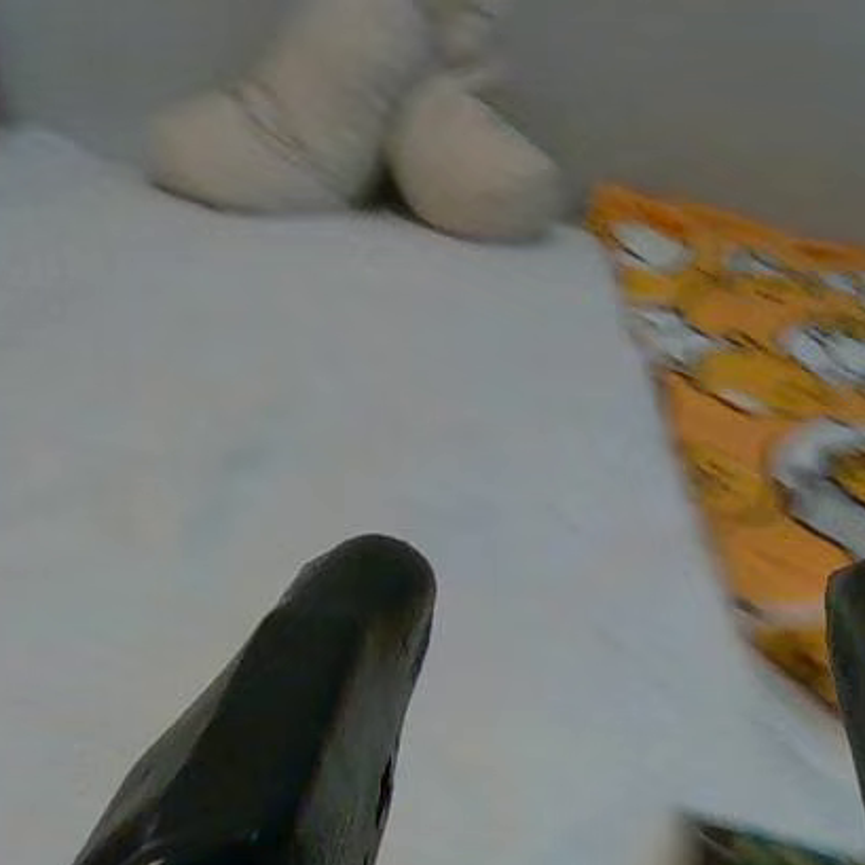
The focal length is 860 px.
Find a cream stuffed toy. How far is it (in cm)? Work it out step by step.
Position in the image: (366, 83)
Edges: (155, 120), (502, 120)
Size in the image = 502 - 155 = 347 px
Physical size ~ 37.0 cm
Distance = focal length * physical size / size in the image = 860 * 37.0 / 347 = 91.7 cm
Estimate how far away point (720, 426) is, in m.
0.608
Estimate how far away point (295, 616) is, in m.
0.080
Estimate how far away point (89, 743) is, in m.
0.296
